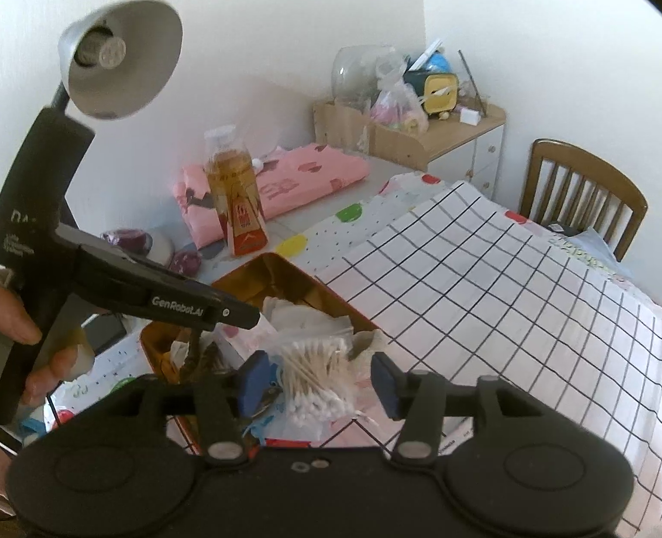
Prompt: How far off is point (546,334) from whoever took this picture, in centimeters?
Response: 32.2

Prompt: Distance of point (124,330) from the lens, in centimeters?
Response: 36.5

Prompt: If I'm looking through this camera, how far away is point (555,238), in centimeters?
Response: 45.4

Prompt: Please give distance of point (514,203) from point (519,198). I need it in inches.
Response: 1.4

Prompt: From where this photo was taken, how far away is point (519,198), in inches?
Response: 41.9

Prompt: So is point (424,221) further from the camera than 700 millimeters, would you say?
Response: No.

